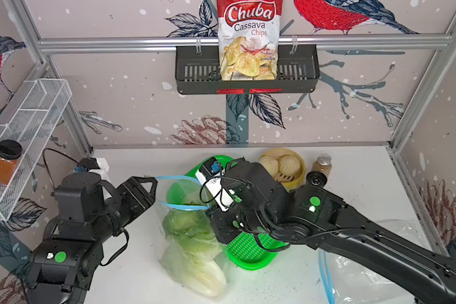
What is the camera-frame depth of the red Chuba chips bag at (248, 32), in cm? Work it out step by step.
Opposite edges: (217, 32), (279, 32)
True span ~ 16.9 cm
Apparent span = 279 - 217 = 62 px
Focal length ~ 320 px
Distance from the camera = focal length * true span / apparent span = 320 * 16.9 / 62 = 87.2 cm
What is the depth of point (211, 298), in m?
0.839
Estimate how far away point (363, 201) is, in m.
1.077
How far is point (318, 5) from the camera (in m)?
0.910
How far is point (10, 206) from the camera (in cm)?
69.2
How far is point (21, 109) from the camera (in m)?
0.839
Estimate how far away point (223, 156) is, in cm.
108.1
